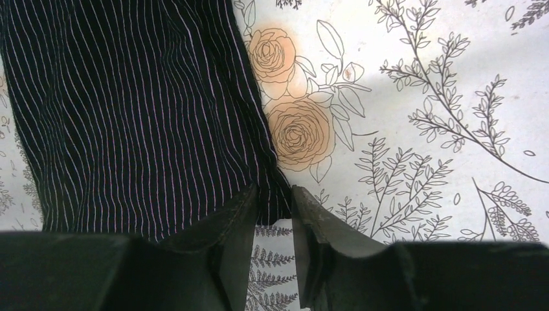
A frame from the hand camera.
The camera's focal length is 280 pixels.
(1) Which lies at the greater depth: the flowered cover seen at (421, 97) or the spot at pixel (105, 128)? Return JSON.
Solution: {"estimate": "spot at pixel (105, 128)"}
(2) Is the spot at pixel (116, 199) or the spot at pixel (523, 207) the nearer one? Return JSON.
Solution: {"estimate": "spot at pixel (523, 207)"}
(3) Q: distance between the underwear seen at (129, 110) and the flowered cover seen at (421, 97) (inches)? Return JSON.
Solution: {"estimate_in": 6.4}
